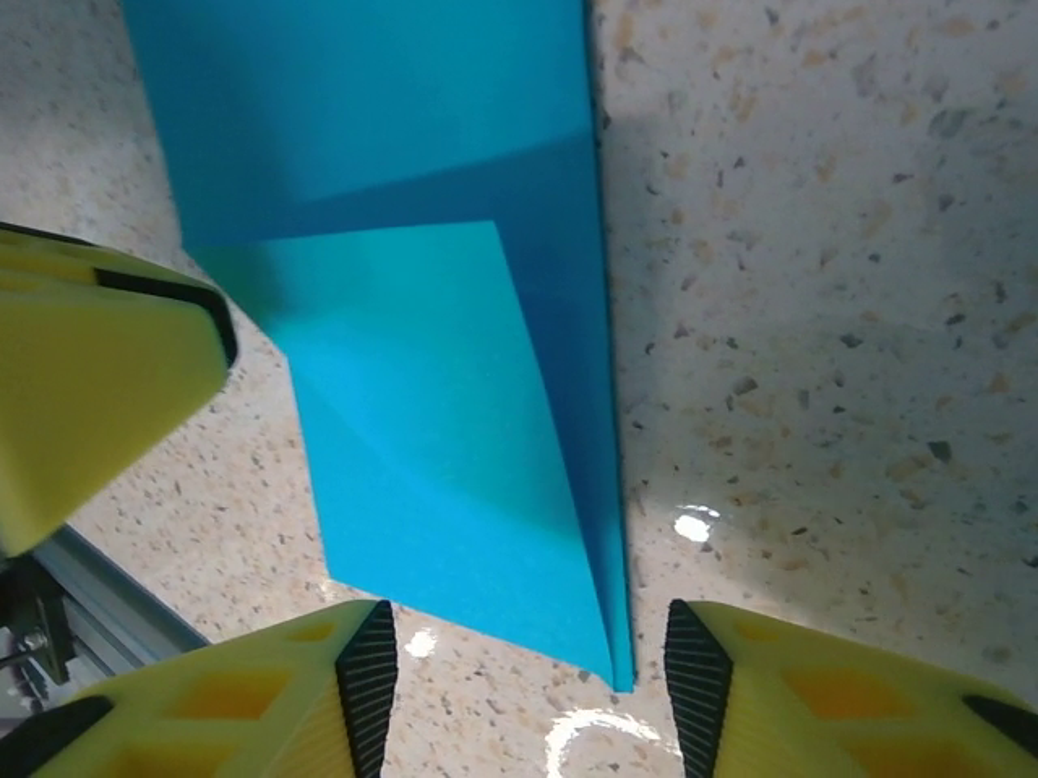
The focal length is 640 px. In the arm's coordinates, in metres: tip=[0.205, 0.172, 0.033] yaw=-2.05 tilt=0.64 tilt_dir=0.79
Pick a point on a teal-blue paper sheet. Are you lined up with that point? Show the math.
Teal-blue paper sheet: pixel (383, 170)
Where the gripper would land, going straight down: (618, 552)
Gap right in the image ≈ -0.053 m
Gap up in the image ≈ 0.067 m
Image right, in the arm's axes = (cos(yaw), sin(yaw)) = (cos(-2.05), sin(-2.05)) = (-0.461, -0.887)
Image up, in the arm's axes = (-sin(yaw), cos(yaw)) = (0.887, -0.461)
Move = gap right · image right + gap up · image up = -0.053 · (-0.461, -0.887) + 0.067 · (0.887, -0.461) = (0.084, 0.016) m
Target = tip + move = (0.205, 0.172) + (0.084, 0.016) = (0.289, 0.188) m
Distance to move = √(0.084² + 0.016²) = 0.086 m
Lined up (within 0.02 m)? 0.086 ≥ 0.02, so no
